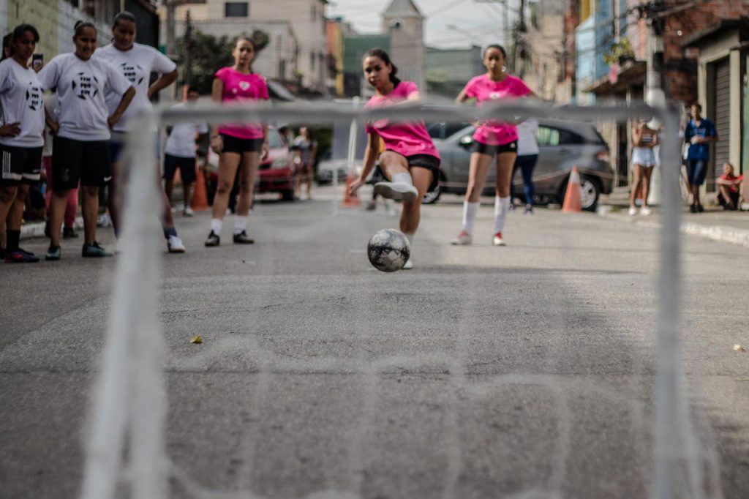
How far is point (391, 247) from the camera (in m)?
6.78
